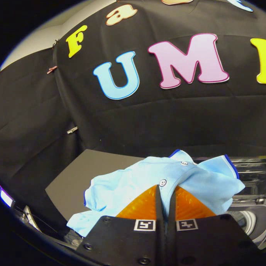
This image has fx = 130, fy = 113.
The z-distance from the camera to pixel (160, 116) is 0.767 m.
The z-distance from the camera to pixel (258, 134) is 0.467 m.
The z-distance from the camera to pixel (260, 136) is 0.462 m.
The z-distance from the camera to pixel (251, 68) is 0.322 m.
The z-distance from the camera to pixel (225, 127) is 0.581 m.
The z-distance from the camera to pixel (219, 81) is 0.468 m.
